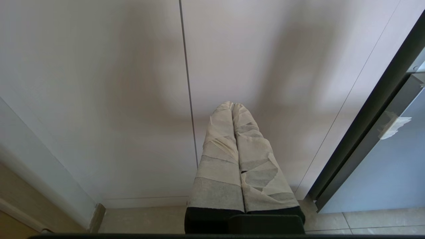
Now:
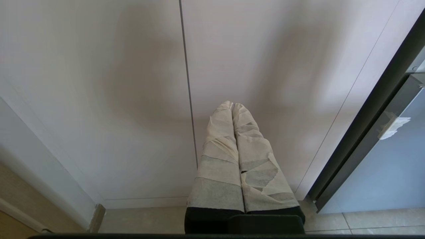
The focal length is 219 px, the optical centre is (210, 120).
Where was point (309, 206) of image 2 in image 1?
[309, 206]
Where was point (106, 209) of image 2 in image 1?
[106, 209]
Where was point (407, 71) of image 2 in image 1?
[408, 70]
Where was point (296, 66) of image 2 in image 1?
[296, 66]
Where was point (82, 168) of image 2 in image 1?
[82, 167]
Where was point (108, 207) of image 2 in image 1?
[108, 206]
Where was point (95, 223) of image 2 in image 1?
[95, 222]
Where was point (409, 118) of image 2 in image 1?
[410, 118]
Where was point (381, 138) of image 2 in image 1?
[381, 138]
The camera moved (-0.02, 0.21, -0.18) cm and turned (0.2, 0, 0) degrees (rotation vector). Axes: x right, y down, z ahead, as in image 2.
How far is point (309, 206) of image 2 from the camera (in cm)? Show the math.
In image 1: (309, 206)
Lens distortion: small
With the camera's turn undone = (309, 206) rotated by (-0.2, 0, 0) degrees = (309, 207)
Shift in y = 207 - 206 = 1 px, too small to triangulate
Depth: about 113.5 cm
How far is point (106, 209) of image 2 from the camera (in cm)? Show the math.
In image 1: (106, 209)
Lens distortion: small
With the camera's turn undone = (106, 209) rotated by (-0.2, 0, 0) degrees = (106, 210)
Shift in y = 210 - 209 = 1 px, too small to triangulate
Depth: about 111.6 cm
